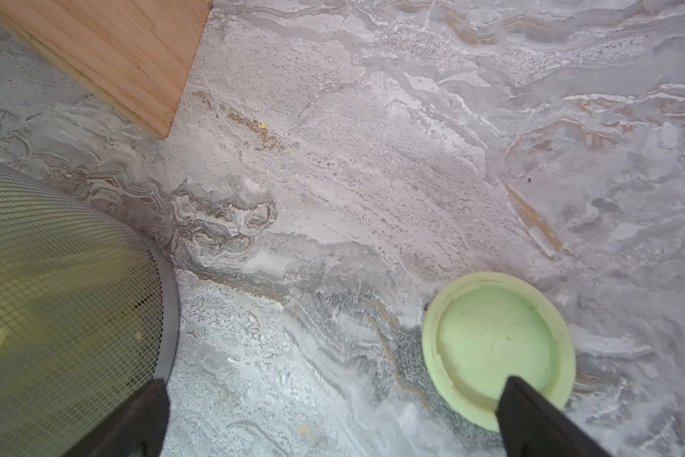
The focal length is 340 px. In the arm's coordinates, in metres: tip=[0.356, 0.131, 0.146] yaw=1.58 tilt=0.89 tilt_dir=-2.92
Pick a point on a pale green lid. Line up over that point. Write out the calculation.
Pale green lid: at (494, 329)
Where the gripper would land: (383, 377)
Offset right in the image ≈ 0.067 m
Offset up in the image ≈ 0.026 m
Image right, in the arm's axes = (cos(yaw), sin(yaw)) = (cos(1.58), sin(1.58)) = (-0.009, 1.000)
Image up, in the arm's axes = (-sin(yaw), cos(yaw)) = (-1.000, -0.009)
Move = offset right × image right + offset up × image up = 0.067 × (-0.009, 1.000) + 0.026 × (-1.000, -0.009) = (-0.027, 0.067) m
Goal = tip + move = (0.356, 0.131) + (-0.027, 0.067) = (0.329, 0.198) m
Distance to move = √((-0.027)² + 0.067²) = 0.072 m
Already lined up (within 0.02 m)? 0.072 ≥ 0.02, so no
